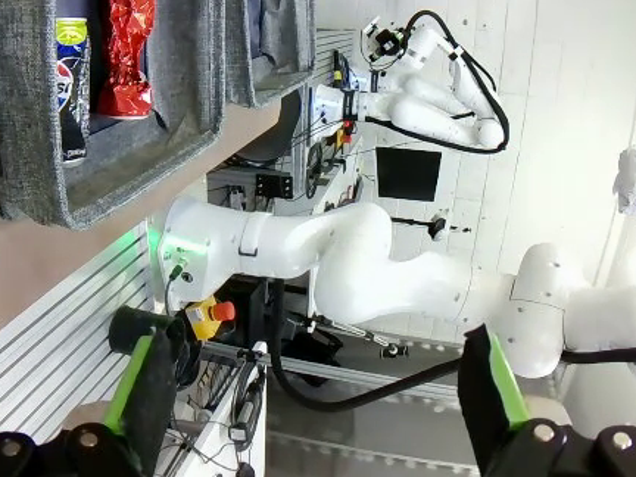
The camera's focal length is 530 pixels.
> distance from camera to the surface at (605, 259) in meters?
3.55
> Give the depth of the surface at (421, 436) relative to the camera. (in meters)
3.39
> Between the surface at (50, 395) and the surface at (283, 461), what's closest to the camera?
surface at (50, 395)
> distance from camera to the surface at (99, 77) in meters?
0.42
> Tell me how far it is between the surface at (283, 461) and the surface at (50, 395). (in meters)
2.79
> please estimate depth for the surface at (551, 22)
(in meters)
2.98
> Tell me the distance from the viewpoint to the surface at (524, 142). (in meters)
3.36
